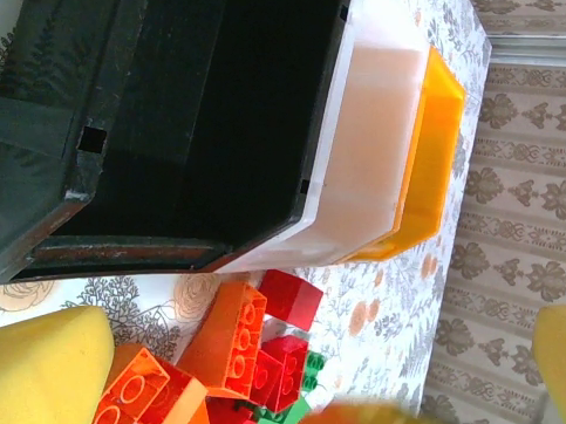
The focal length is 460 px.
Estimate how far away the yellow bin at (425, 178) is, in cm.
43.1
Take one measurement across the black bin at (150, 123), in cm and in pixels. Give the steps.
Actual size ≈ 13.3 cm
Edges: (3, 72), (326, 93)
Size in the image = √((326 - 3)² + (93 - 72)²) = 324 px
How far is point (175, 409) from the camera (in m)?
0.236
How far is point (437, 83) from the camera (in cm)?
39.4
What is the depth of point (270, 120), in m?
0.234
